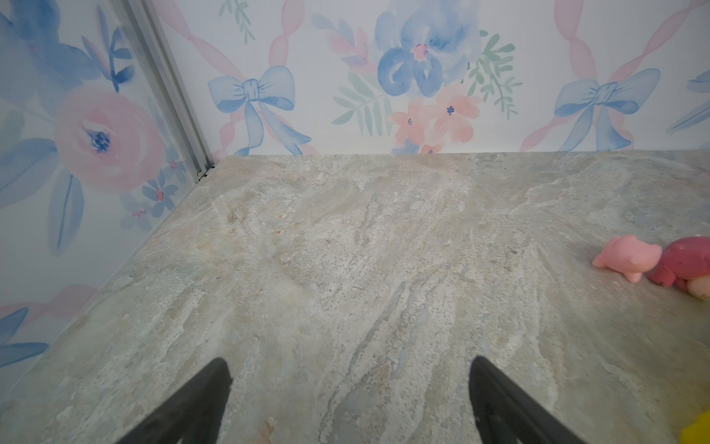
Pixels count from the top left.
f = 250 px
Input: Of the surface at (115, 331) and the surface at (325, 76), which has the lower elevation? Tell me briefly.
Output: It's the surface at (115, 331).
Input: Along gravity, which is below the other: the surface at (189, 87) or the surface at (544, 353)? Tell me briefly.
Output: It's the surface at (544, 353).
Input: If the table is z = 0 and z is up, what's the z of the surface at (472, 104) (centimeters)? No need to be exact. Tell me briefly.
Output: It's 7 centimetres up.
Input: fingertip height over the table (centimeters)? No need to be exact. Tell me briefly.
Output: The drop is 10 centimetres.
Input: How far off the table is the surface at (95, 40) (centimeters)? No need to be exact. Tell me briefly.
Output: It's 18 centimetres up.
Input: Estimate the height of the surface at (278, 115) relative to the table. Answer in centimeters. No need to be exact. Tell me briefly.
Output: It's 6 centimetres up.
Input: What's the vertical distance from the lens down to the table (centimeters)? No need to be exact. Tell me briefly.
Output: It's 20 centimetres up.
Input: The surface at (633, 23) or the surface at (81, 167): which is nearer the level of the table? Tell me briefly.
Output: It's the surface at (81, 167).
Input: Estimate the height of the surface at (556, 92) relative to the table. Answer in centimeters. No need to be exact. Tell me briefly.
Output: It's 8 centimetres up.
